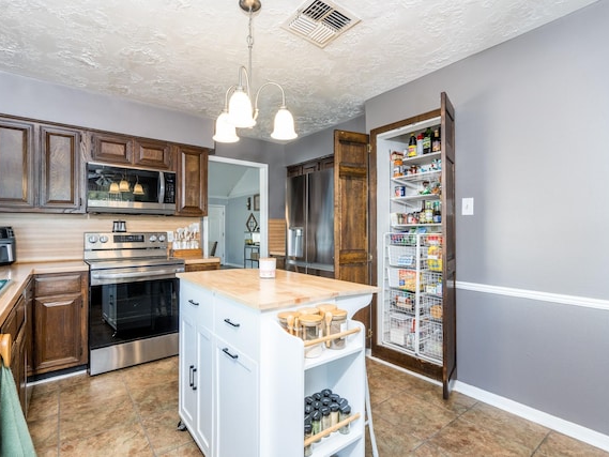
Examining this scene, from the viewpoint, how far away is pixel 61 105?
3030mm

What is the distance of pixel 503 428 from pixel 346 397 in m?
1.33

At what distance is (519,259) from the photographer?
7.40 ft

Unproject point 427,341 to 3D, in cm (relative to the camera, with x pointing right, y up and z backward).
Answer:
(114, -105, -298)

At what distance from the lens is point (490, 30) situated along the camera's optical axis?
86.7 inches

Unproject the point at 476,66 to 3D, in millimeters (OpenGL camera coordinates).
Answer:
(1337, 1253, -2499)

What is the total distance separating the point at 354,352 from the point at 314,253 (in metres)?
2.62

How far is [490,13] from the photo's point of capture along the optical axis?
6.66 feet

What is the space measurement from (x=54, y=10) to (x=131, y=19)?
17.3 inches

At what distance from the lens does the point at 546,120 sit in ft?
7.02

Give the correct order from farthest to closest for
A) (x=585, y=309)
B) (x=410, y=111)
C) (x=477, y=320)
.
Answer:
(x=410, y=111)
(x=477, y=320)
(x=585, y=309)

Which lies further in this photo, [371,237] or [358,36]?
[371,237]

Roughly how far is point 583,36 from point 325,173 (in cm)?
246

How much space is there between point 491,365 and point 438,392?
452 mm

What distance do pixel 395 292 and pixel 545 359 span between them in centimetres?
136

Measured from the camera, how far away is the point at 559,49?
209 cm

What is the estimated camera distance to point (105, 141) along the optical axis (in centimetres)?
322

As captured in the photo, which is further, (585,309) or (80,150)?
(80,150)

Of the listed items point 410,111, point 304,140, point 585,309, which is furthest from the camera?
point 304,140

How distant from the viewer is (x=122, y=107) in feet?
10.9

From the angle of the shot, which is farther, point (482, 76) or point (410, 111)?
point (410, 111)

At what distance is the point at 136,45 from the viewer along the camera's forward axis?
2.36 metres

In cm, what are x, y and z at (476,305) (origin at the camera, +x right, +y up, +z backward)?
(132, -59, -247)
